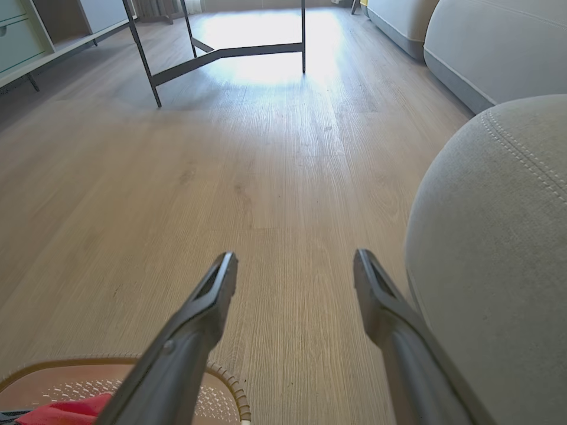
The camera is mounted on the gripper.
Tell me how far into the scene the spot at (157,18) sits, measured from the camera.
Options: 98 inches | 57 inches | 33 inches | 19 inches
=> 98 inches
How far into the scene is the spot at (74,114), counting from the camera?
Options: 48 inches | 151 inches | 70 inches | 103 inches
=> 48 inches
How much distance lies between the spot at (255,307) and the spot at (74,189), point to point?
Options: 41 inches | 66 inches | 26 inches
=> 26 inches
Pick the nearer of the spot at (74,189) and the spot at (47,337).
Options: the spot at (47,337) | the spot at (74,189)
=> the spot at (47,337)
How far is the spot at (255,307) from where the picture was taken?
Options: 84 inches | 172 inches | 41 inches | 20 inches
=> 20 inches
